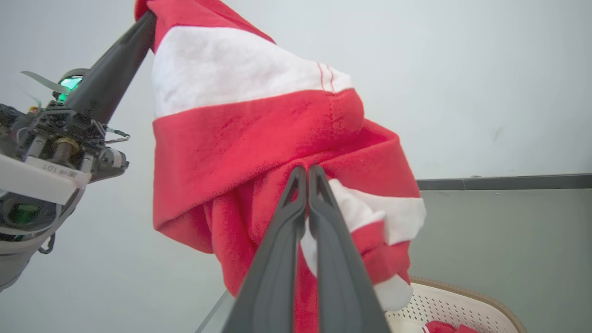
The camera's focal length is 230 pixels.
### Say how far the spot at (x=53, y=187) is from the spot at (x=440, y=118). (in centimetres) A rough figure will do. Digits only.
74

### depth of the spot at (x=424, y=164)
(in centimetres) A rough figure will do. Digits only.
71

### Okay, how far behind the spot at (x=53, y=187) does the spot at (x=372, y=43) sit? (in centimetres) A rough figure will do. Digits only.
43

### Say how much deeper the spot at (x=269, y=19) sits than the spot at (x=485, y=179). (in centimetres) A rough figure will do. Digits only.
9

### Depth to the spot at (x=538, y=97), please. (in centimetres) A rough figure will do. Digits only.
46

